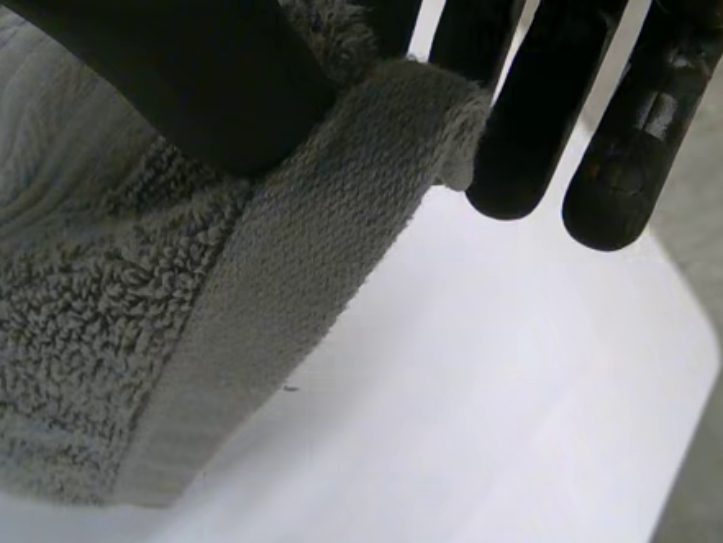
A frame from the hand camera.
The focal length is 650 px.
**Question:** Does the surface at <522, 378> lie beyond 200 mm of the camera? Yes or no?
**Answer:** yes

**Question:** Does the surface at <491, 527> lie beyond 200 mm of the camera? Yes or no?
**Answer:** yes

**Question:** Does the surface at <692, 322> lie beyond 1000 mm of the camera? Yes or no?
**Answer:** no

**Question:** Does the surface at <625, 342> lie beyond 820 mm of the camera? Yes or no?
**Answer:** no

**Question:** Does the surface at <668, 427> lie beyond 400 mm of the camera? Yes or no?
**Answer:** yes

